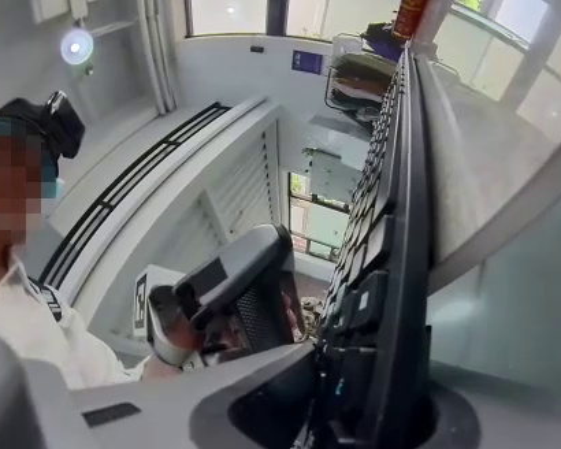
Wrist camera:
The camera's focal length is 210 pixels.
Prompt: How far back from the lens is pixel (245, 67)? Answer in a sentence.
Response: Measured from the camera, pixel (245, 67) is 3142 mm away.

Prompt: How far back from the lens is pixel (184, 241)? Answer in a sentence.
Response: Measured from the camera, pixel (184, 241) is 2799 mm away.

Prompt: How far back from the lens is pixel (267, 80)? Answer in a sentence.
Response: Measured from the camera, pixel (267, 80) is 3148 mm away.

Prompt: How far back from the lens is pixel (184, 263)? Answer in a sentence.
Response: Measured from the camera, pixel (184, 263) is 2896 mm away.

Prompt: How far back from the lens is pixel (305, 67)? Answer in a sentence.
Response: Measured from the camera, pixel (305, 67) is 2741 mm away.

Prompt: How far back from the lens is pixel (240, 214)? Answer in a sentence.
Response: Measured from the camera, pixel (240, 214) is 4050 mm away.

